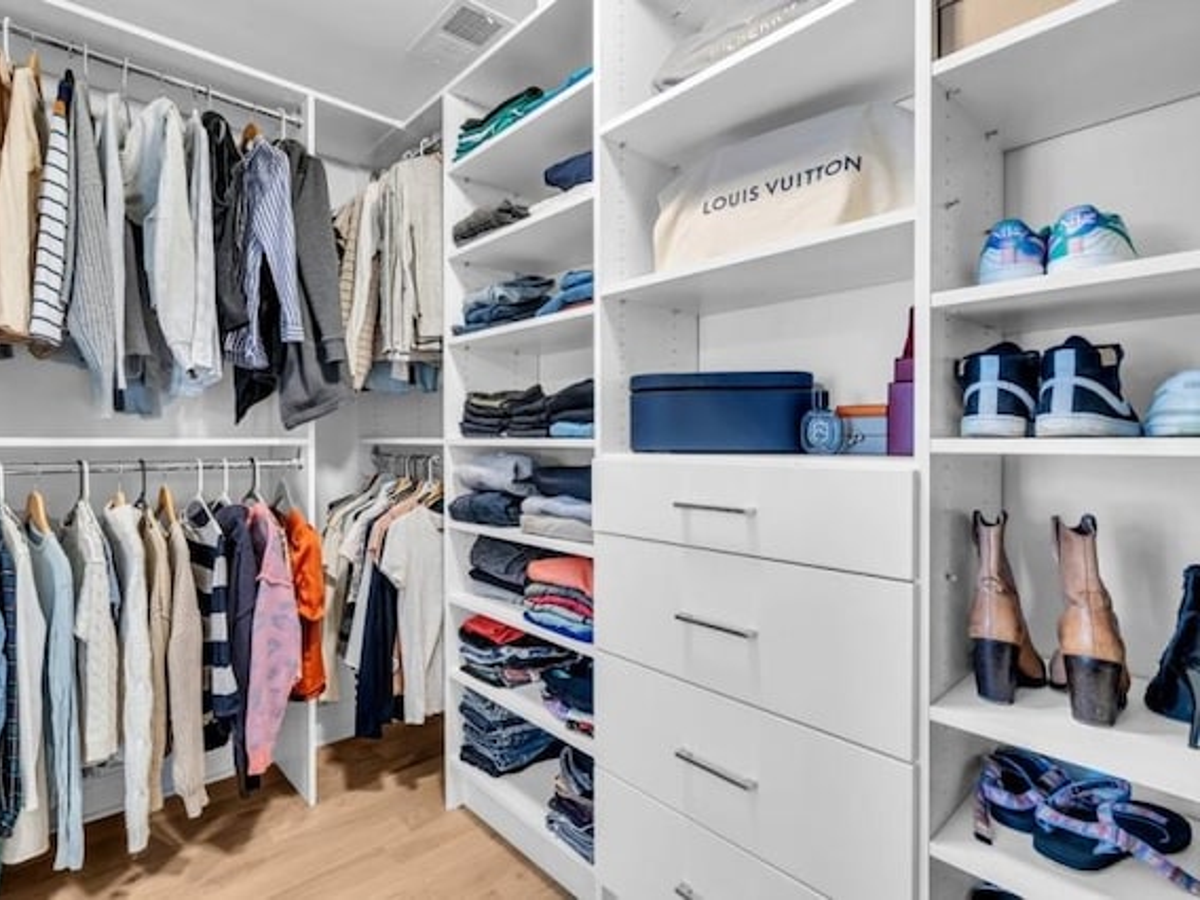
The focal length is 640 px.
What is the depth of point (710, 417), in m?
1.237
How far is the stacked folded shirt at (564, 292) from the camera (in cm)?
158.4
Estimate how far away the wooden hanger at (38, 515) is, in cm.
160.7
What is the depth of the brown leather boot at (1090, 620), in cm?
85.2
